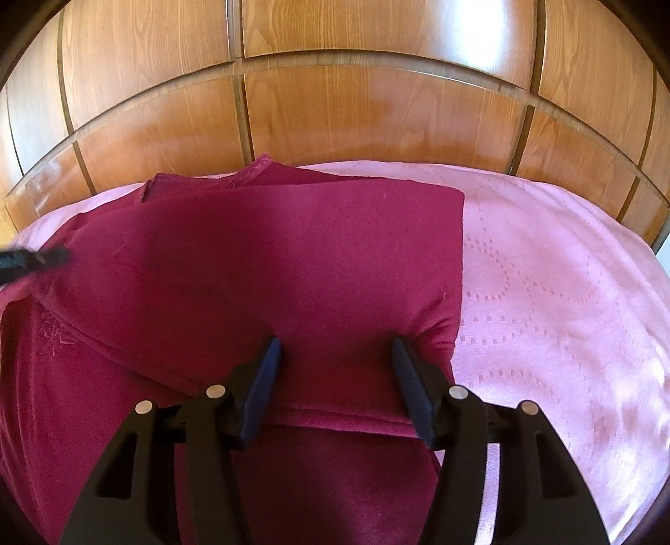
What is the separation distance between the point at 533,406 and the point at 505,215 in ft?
0.688

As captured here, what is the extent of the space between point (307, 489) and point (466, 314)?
4.94 inches

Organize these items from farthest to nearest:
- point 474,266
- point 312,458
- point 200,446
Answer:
point 474,266 → point 312,458 → point 200,446

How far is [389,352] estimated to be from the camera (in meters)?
0.117

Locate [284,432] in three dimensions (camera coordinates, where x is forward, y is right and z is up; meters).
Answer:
(0.095, -0.022, -0.064)

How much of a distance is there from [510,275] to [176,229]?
0.238 metres

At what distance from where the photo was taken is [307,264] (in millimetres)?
137

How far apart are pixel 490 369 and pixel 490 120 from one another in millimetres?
290

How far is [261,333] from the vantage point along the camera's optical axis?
0.401ft

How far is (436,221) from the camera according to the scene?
0.150m

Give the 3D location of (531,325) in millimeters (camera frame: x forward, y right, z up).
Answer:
(132, 128, -29)

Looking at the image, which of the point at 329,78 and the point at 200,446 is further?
the point at 329,78

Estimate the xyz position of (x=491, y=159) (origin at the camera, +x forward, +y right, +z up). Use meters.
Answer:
(0.270, 0.207, 0.162)

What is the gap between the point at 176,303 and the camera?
12.8 centimetres

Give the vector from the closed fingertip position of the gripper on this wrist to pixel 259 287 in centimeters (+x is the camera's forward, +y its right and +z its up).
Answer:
(0.4, -4.1, 3.3)

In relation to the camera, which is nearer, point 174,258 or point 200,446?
point 200,446

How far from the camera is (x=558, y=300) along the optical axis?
0.470 ft

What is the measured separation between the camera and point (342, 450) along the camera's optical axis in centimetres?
9.1

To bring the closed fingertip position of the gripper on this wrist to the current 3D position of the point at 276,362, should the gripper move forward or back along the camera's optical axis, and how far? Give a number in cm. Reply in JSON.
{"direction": "back", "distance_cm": 2.1}

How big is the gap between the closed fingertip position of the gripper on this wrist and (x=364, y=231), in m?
0.069

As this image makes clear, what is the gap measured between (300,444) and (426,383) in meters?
0.057

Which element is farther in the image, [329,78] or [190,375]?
[329,78]

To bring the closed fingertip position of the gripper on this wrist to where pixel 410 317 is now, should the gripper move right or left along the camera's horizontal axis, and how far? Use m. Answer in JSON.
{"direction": "right", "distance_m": 0.036}

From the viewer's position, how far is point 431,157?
0.934 feet

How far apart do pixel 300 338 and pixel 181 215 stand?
119 millimetres

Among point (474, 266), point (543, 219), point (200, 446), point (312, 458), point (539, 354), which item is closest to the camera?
point (200, 446)

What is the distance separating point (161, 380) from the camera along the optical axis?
0.340 feet
